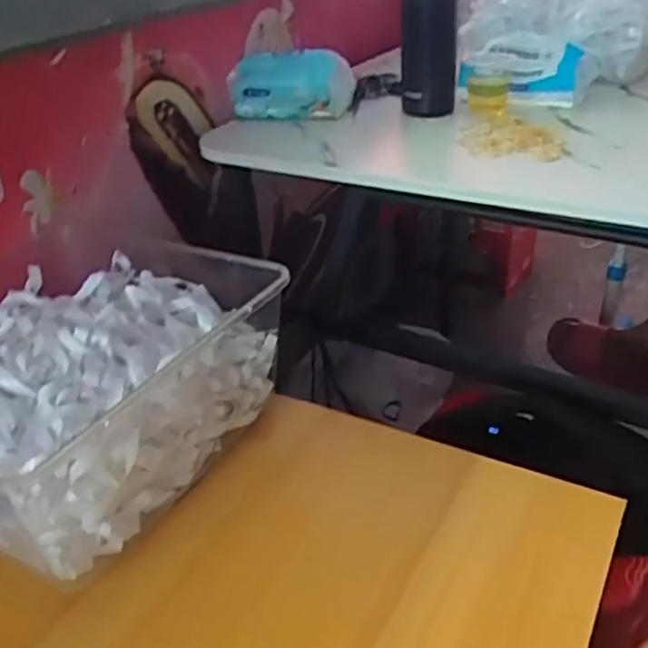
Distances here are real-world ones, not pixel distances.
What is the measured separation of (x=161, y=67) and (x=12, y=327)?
401 millimetres

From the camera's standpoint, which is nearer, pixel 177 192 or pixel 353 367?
pixel 177 192

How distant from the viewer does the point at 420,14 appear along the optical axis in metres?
0.736

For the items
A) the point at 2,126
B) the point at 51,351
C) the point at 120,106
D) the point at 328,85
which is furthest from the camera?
the point at 328,85

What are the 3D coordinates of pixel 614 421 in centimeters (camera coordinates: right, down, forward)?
(31.5, 10.6, 73.2)

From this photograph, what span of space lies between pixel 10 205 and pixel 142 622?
418 mm

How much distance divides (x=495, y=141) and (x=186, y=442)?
0.471 m

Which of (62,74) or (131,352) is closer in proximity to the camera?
(131,352)

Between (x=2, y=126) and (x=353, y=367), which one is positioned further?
(x=353, y=367)

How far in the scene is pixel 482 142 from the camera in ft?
2.518

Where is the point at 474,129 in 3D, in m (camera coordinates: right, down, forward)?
(0.177, -0.230, 0.798)

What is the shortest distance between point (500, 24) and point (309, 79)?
10.56 inches

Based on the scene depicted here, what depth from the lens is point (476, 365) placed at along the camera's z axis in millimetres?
796

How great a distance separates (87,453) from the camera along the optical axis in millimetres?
459

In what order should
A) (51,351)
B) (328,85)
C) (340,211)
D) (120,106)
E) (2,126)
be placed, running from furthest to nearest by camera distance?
(340,211) → (328,85) → (120,106) → (2,126) → (51,351)

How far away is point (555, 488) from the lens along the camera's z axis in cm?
55.2

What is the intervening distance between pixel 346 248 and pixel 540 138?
40.80 inches

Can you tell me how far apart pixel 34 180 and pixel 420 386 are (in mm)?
788

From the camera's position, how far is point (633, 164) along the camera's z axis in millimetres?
751

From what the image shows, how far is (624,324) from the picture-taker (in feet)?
6.060

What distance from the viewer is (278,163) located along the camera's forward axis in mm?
747

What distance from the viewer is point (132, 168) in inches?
30.79

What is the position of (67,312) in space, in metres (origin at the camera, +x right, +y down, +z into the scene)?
(-0.213, -0.009, 0.562)
